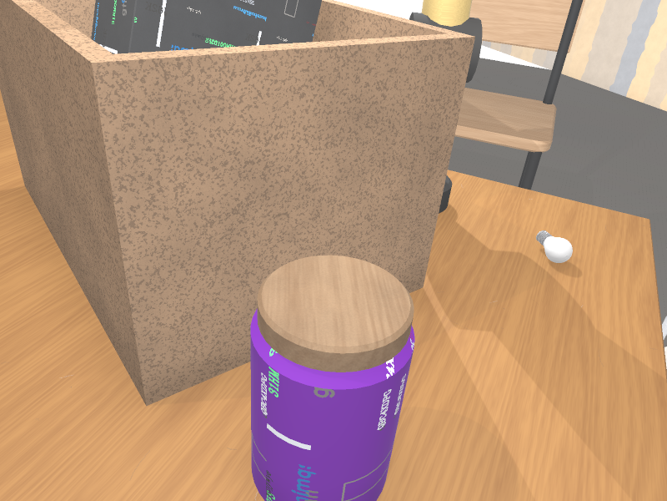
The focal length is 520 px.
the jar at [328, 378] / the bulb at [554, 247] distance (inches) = 15.1
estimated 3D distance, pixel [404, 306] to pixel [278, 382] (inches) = 2.7
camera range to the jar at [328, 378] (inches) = 9.0
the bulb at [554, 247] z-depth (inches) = 20.9
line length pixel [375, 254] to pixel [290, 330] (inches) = 8.0
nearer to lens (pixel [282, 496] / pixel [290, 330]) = pixel [290, 330]
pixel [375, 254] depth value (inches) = 16.6
